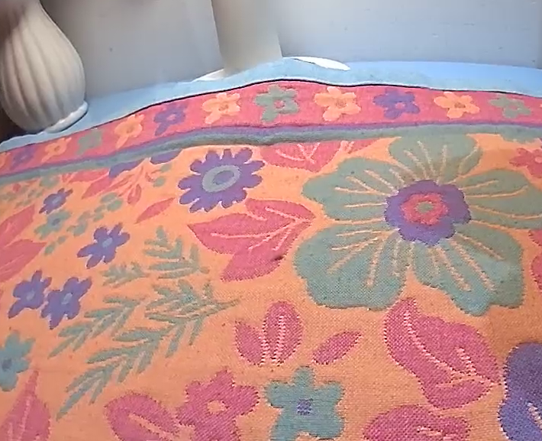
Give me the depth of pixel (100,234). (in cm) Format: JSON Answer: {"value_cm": 24.8}
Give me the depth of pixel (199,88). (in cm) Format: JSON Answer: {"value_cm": 33.3}
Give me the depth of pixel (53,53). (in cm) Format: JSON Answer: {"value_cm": 41.4}
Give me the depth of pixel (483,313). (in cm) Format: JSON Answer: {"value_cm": 15.3}
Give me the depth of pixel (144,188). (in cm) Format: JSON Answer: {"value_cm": 27.7}
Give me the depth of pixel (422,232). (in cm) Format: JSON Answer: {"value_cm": 19.6}
